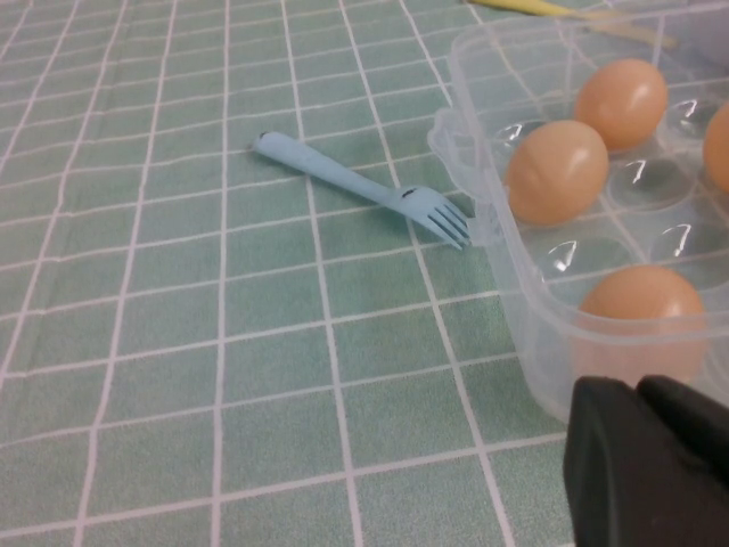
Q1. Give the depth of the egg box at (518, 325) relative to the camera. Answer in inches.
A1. 10.4 inches.

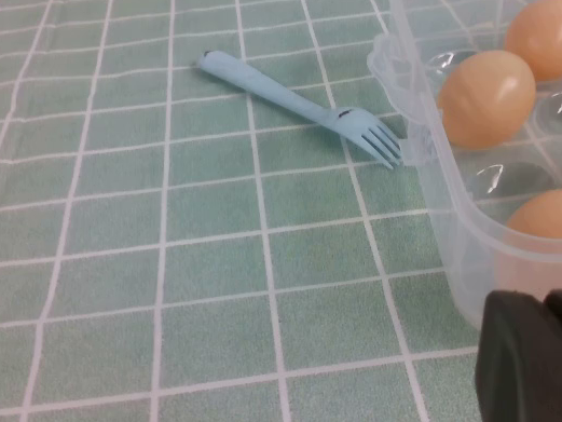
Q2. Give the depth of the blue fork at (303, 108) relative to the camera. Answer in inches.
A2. 14.9 inches.

